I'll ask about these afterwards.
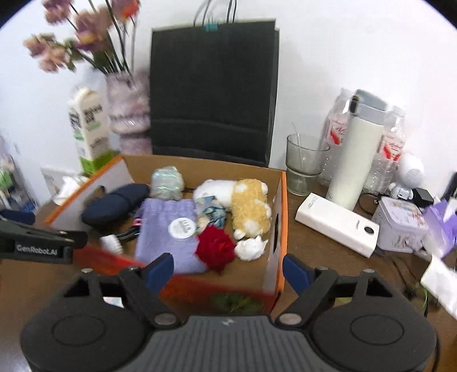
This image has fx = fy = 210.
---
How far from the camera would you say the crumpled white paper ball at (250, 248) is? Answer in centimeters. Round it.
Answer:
28 cm
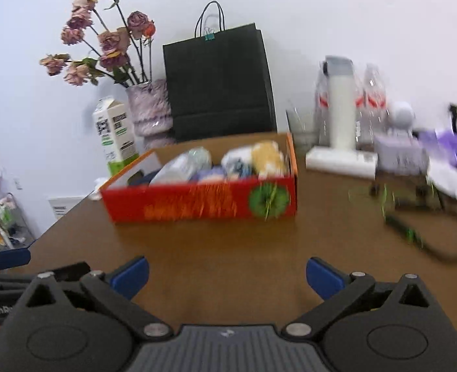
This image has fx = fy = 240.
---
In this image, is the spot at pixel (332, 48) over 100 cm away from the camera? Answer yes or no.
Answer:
No
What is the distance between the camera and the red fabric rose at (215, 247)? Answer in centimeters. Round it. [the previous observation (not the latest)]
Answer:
26 cm
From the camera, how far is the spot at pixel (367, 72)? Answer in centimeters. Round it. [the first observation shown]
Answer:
31 cm
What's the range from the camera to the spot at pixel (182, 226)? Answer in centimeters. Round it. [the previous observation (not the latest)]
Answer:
32 cm
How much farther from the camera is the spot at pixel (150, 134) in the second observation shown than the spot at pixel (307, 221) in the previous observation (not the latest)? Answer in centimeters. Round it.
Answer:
29 cm
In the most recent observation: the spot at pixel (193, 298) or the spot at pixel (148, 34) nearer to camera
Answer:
The spot at pixel (193, 298)
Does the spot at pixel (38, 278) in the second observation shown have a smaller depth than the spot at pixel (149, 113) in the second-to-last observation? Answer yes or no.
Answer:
Yes
